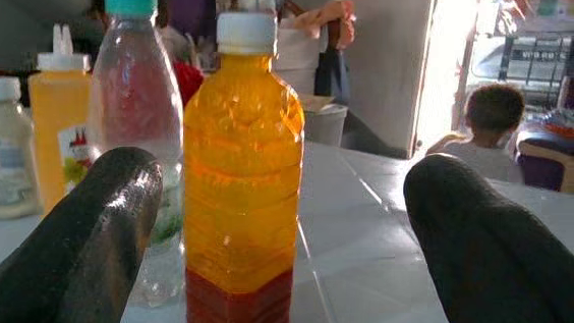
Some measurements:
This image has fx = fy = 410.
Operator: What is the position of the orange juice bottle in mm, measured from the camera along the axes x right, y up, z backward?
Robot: (-1, 17, -183)
